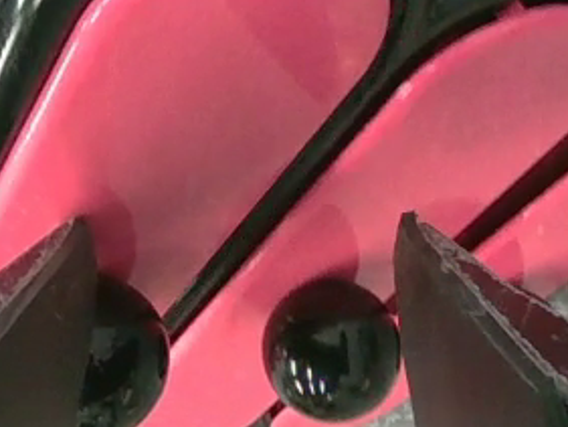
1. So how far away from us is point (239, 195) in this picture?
15.2 cm
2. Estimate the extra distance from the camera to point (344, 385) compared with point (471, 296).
7.1 cm
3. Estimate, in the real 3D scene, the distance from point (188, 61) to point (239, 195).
3.5 cm
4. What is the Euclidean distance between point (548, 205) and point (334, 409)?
6.5 cm
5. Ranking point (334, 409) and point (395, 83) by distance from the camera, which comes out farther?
point (334, 409)
